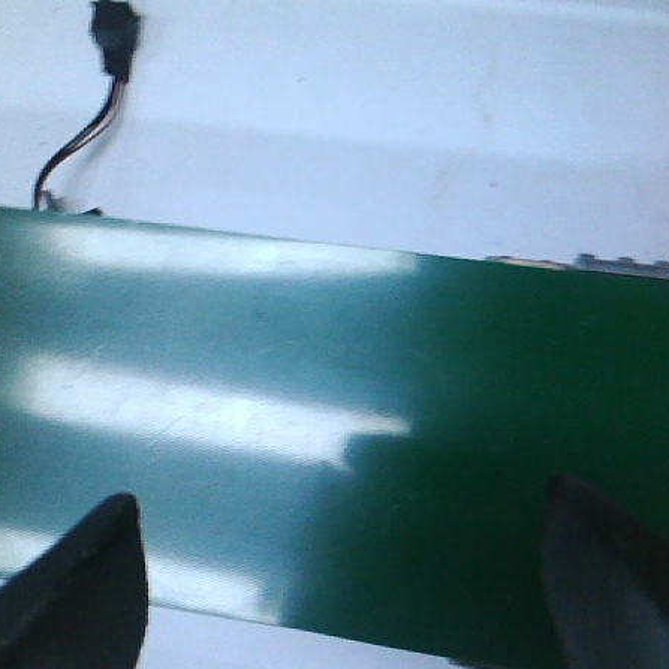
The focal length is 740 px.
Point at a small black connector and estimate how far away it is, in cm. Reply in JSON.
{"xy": [115, 26], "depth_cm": 37.4}
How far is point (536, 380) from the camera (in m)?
0.276
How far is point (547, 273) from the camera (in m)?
0.281
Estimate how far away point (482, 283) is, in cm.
28.3
